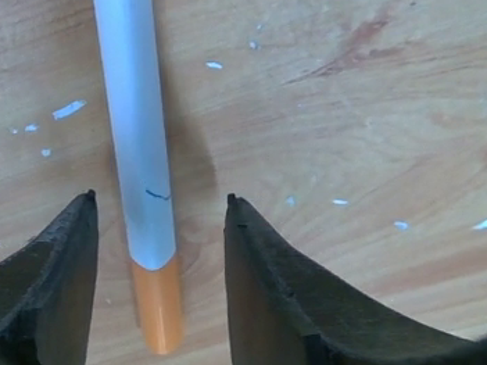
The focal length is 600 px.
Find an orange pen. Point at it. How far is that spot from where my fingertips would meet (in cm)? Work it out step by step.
Where the fingertips would meet: pixel (161, 210), depth ~ 14.9 cm
Orange pen: pixel (131, 79), depth ~ 14.1 cm
Forward = object depth - fingertip depth = 14.1 - 14.9 = -0.8 cm
Right of the fingertips ~ -0.7 cm
Down from the fingertips ~ -3.2 cm
Total distance = sqrt(forward**2 + right**2 + down**2) = sqrt((-0.8)**2 + (-0.7)**2 + (-3.2)**2) = 3.4 cm
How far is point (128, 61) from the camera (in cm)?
13.9
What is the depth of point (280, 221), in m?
0.169
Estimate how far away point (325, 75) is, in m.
0.153
